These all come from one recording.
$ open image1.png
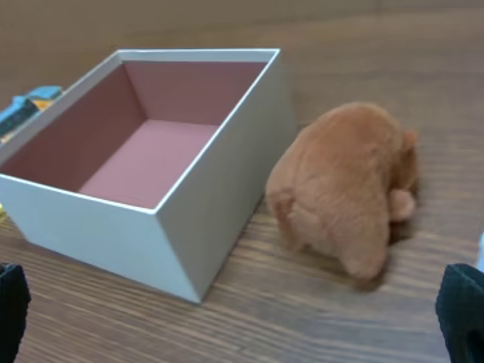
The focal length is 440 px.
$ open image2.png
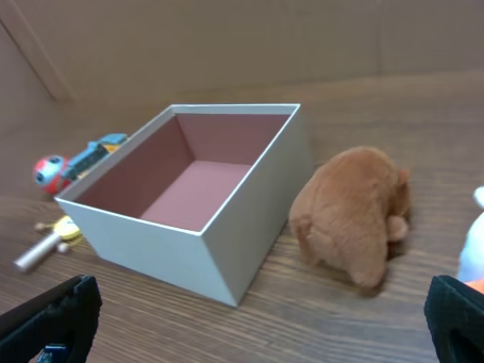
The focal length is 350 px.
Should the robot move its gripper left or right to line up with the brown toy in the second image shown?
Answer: Right
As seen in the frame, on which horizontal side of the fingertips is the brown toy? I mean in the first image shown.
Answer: Right
